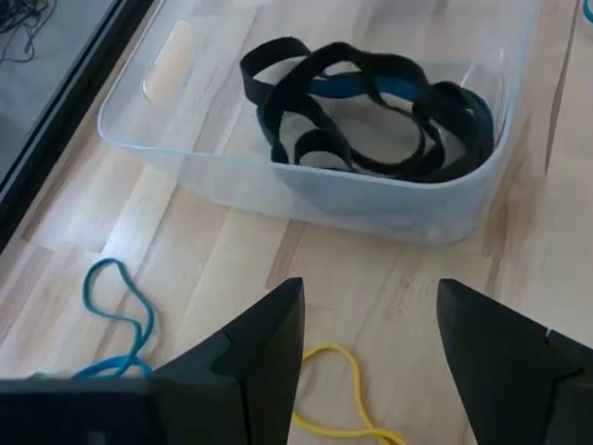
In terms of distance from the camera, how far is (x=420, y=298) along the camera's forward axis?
19.5 cm

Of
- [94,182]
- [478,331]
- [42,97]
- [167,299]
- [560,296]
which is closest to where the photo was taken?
[478,331]

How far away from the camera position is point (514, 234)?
0.19 metres

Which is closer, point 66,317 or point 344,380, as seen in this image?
point 344,380

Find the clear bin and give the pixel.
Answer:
[371,204]

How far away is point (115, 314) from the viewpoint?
0.27 metres

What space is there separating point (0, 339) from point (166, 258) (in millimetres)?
136

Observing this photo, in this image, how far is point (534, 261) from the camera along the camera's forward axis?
0.593 feet

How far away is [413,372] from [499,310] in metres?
0.12

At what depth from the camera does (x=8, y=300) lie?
0.31 metres

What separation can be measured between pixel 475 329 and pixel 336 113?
20.2 cm

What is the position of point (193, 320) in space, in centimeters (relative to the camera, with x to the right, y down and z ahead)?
(-6.0, 5.8, 24.2)

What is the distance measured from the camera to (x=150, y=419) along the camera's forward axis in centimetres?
3.7

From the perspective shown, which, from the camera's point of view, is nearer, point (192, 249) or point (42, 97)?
point (192, 249)

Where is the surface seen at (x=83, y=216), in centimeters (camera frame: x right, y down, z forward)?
(-15.8, -0.4, 31.4)

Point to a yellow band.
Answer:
(332,396)

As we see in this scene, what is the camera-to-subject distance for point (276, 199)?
0.23m

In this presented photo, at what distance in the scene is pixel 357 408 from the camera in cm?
18.7

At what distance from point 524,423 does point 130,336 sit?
0.787 ft
